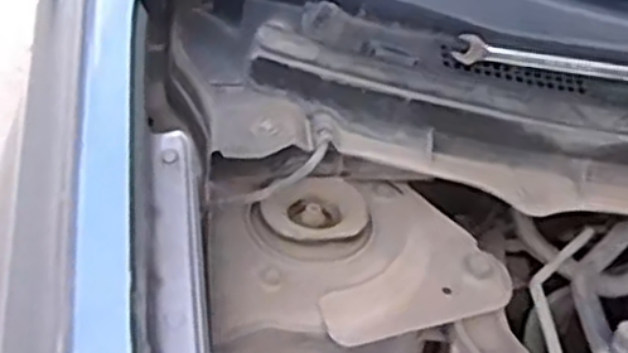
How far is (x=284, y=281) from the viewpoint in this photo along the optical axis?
24.83 inches

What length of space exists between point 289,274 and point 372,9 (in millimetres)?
202

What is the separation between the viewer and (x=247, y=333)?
61.3 cm

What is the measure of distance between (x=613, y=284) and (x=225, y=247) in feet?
1.01

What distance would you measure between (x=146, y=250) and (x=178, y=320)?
4.4cm

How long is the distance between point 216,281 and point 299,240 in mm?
69

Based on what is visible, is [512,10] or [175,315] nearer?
[175,315]

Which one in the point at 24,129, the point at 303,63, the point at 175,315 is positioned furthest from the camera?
the point at 24,129

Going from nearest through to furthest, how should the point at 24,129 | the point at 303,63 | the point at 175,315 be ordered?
the point at 175,315 → the point at 303,63 → the point at 24,129

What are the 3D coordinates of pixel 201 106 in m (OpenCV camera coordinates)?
(-0.087, -0.054, 0.659)

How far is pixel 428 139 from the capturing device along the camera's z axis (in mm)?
634

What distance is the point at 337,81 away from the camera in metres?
0.61

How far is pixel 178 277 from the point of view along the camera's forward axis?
0.50 metres

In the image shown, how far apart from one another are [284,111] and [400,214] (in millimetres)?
129

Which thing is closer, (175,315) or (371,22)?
(175,315)

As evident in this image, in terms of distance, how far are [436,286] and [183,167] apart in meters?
0.22

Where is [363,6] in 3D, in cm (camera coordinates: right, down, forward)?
(3.6, -12.4, 63.4)

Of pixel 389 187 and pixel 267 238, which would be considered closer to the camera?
pixel 267 238

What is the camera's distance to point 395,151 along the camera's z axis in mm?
640

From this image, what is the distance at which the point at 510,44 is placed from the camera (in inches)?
25.27

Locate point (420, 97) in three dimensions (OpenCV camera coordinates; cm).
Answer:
(7.2, -5.4, 60.1)

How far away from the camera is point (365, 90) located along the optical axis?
2.040 ft

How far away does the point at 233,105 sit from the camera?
647 millimetres
